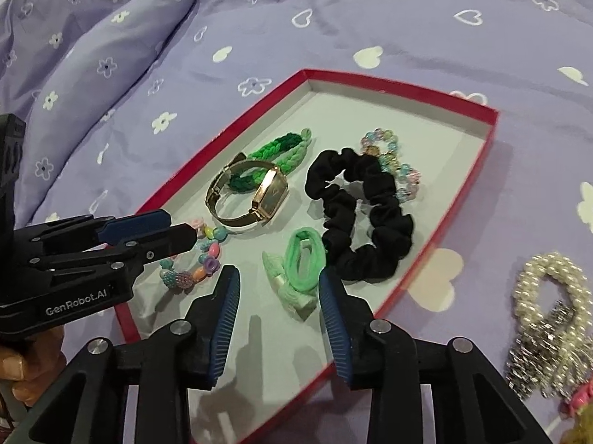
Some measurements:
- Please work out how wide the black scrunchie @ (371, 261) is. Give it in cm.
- 4.7 cm
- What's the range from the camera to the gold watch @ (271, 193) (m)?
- 0.202 m
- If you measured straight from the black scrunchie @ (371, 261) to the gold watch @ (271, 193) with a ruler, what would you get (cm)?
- 8.8 cm
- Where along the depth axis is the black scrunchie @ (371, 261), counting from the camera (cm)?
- 14.5 cm
